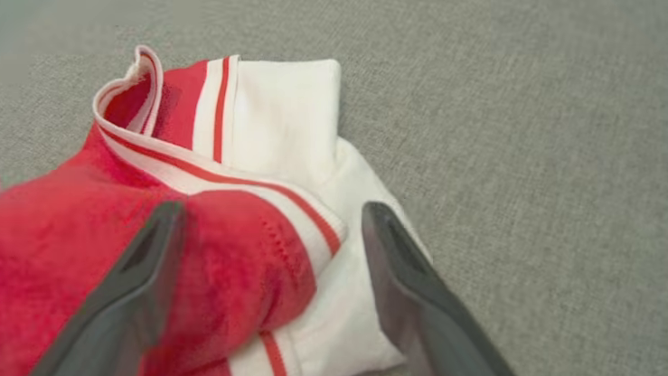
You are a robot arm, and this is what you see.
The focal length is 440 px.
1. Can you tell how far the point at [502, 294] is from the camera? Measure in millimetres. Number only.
151
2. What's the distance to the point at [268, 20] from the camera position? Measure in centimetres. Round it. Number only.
23
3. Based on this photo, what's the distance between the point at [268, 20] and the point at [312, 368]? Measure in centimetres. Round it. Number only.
18
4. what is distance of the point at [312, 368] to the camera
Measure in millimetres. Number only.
116
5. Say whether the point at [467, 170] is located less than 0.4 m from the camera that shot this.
yes
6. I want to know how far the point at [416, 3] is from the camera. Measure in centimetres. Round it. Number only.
23
